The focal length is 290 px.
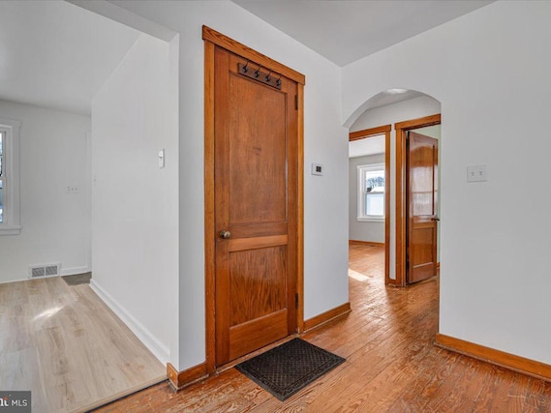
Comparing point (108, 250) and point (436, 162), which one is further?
point (436, 162)

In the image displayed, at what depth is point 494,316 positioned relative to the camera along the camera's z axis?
1.95 meters

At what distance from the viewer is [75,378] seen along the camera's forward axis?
5.64 ft

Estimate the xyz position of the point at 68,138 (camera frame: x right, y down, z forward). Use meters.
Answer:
(-3.16, -1.03, 4.35)

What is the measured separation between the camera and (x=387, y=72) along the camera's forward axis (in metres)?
2.48

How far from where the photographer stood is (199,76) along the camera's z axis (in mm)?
1741

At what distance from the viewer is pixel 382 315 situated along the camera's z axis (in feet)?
8.99

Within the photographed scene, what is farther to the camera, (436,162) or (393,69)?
(436,162)

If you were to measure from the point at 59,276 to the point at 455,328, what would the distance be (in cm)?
500

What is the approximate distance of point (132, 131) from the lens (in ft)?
8.03

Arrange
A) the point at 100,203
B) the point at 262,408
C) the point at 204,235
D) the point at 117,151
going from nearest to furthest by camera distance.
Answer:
1. the point at 262,408
2. the point at 204,235
3. the point at 117,151
4. the point at 100,203

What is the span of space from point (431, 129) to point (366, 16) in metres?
2.95

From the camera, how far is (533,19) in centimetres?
180

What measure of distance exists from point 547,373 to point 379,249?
542cm

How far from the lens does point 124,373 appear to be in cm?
178

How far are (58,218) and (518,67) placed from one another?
551 centimetres

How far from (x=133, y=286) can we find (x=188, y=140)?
1486 mm

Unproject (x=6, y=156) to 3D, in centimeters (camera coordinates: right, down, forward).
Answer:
(-371, -69, 393)

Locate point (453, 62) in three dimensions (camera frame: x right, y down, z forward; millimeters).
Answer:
(1311, -1062, 2118)

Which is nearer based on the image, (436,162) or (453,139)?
(453,139)

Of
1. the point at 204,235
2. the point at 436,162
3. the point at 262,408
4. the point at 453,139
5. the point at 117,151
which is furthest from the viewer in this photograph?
the point at 436,162

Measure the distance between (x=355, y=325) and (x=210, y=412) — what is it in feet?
4.87

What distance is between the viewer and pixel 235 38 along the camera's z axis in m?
1.93
